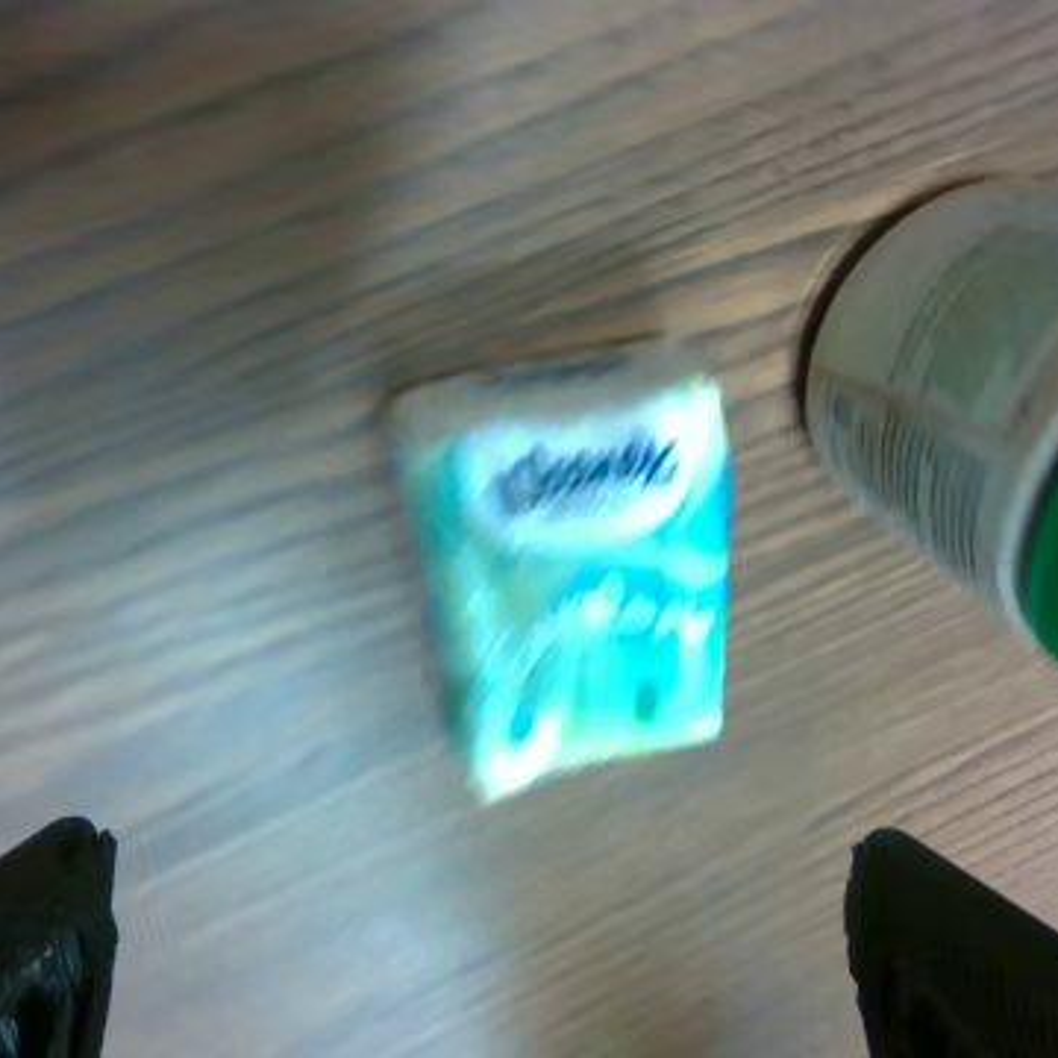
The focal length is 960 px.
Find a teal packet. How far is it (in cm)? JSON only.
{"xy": [562, 454], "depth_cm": 14.5}
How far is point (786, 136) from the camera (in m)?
0.158
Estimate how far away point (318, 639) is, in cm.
18.0
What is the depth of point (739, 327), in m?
0.174
